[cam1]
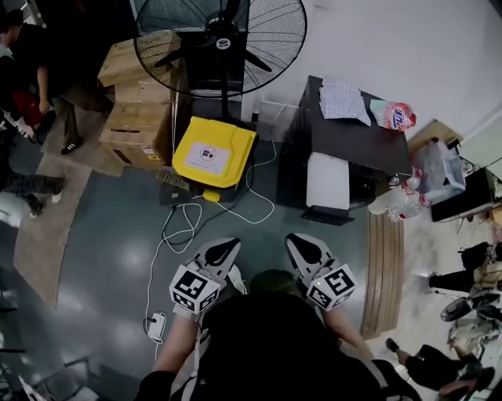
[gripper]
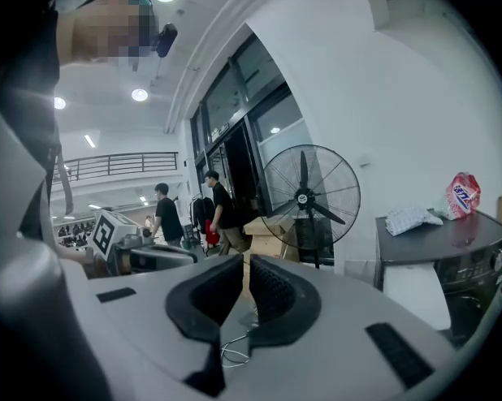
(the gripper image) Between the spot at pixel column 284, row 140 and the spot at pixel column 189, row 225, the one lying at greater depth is the spot at pixel column 189, row 225.
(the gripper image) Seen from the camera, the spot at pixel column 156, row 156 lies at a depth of 3.9 m.
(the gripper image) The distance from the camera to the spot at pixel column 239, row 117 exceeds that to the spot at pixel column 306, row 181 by 1.1 m.
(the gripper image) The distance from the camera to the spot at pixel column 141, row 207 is 3.9 m.
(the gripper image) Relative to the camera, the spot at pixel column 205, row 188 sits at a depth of 3.5 m.
